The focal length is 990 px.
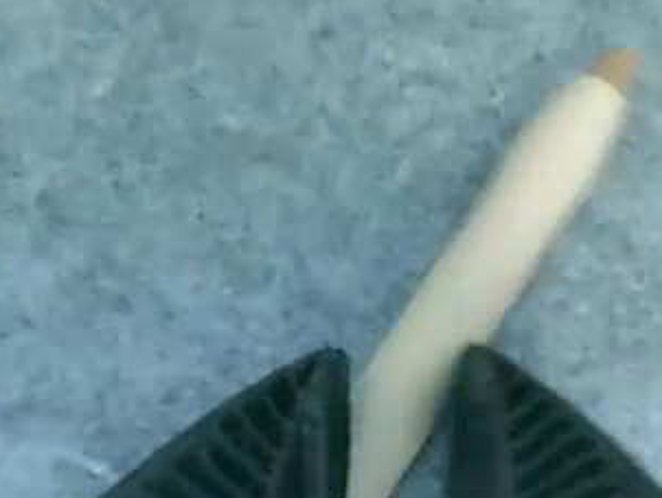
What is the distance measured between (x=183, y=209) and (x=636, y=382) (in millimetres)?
66

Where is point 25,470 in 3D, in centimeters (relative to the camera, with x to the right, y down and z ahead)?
(-4.2, 3.0, 14.3)

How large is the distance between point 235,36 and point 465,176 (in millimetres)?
39

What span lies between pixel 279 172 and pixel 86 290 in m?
0.03

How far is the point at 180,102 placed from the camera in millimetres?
143

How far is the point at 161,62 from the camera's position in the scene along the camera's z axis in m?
0.14

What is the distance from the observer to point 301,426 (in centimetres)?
11.2

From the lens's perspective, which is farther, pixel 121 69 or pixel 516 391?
pixel 121 69

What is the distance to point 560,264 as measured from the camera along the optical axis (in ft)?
0.42

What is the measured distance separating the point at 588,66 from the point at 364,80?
0.03 m

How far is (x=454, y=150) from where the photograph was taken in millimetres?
133

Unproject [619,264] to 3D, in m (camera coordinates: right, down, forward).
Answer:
(0.037, 0.002, 0.126)

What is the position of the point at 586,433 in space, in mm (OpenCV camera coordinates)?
(27, 20, 106)

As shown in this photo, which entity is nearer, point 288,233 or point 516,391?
point 516,391

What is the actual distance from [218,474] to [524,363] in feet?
0.15

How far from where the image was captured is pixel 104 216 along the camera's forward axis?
14.4 centimetres

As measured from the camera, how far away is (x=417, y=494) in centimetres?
12.9

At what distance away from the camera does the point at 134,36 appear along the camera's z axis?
0.14m

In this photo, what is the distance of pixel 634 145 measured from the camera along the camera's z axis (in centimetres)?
12.7

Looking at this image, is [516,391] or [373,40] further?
[373,40]

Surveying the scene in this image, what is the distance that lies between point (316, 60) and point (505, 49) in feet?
0.09
